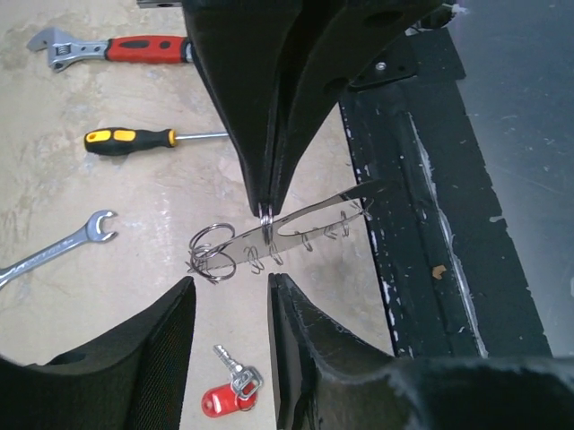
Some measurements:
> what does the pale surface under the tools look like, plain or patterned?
mottled beige, with blotchy patches
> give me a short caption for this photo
robot gripper among hand tools and a key
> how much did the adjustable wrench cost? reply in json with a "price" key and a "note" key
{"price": null, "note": "can't tell the price from the photo"}
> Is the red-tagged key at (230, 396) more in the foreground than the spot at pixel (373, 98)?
Yes.
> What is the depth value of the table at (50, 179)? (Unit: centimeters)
Approximately 42.0 cm.
